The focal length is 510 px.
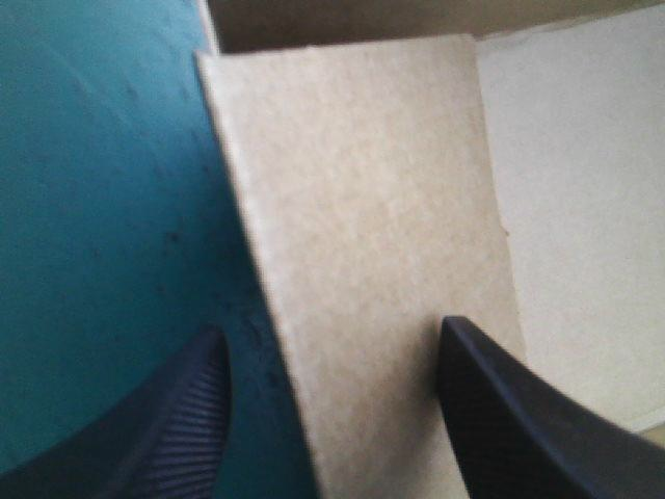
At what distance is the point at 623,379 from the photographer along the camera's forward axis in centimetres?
23.3

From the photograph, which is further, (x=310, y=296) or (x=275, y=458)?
(x=275, y=458)

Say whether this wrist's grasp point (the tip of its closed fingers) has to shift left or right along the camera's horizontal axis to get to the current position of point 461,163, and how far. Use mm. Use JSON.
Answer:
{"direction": "right", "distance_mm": 35}

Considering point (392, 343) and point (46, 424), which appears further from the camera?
point (46, 424)

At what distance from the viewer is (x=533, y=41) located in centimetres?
20.5

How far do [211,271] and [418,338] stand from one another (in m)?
0.11

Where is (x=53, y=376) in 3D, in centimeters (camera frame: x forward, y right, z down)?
(20.0, -10.6, 5.9)

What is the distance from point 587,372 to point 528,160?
0.10m

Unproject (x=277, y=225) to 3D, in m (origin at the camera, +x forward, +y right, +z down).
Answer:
(0.086, -0.008, 0.000)

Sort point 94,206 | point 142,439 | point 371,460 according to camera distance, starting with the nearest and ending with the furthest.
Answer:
point 142,439 < point 371,460 < point 94,206

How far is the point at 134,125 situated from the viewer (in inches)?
7.54

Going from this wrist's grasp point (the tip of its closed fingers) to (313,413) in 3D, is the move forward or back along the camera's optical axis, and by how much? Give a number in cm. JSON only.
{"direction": "back", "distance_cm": 2.9}

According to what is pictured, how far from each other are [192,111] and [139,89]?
20 millimetres

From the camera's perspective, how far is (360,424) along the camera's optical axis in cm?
10.1

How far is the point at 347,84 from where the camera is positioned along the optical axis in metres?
0.10

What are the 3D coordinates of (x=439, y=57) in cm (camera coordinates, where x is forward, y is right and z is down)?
(13.3, 2.9, -4.3)

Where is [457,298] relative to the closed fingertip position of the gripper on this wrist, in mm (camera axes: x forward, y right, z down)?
(16, 33, -12)

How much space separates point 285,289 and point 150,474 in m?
0.03

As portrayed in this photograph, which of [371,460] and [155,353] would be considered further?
[155,353]

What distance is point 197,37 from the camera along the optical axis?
0.19 metres

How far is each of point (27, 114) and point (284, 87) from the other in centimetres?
14.1

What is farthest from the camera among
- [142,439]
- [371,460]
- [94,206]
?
[94,206]

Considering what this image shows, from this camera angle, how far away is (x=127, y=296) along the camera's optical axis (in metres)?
0.20

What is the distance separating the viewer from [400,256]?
11.4 cm

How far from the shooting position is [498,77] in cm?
20.5

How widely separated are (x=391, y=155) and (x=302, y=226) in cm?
3.3

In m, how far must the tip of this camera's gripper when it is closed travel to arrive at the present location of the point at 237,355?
0.10
